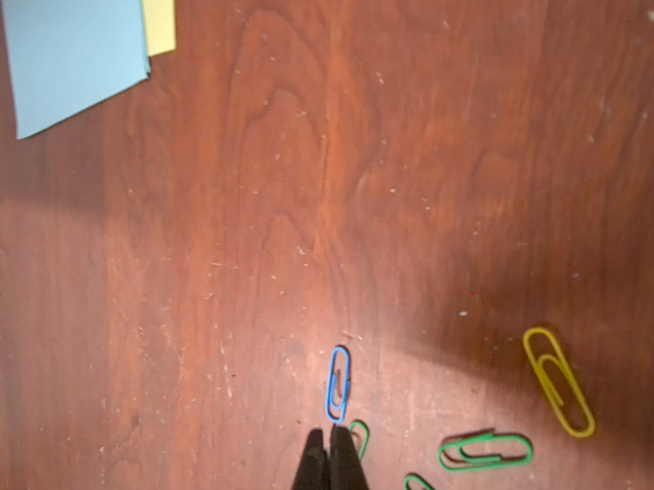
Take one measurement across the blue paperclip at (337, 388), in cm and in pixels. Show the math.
Physical span: about 2.8 cm
Edge pixels: (332, 421), (344, 347)
Span in pixels = sqrt((344 - 332)^2 + (421 - 347)^2) = 75 px
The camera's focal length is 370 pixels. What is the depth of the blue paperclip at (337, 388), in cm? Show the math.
Depth = focal length * physical span / span in pixels = 370 * 2.8 / 75 = 13.8 cm
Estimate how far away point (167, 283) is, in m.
0.19
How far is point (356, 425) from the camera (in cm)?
13.6
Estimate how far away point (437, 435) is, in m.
0.12
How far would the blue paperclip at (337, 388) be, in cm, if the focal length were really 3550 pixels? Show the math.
Depth = focal length * physical span / span in pixels = 3550 * 2.8 / 75 = 132.5 cm
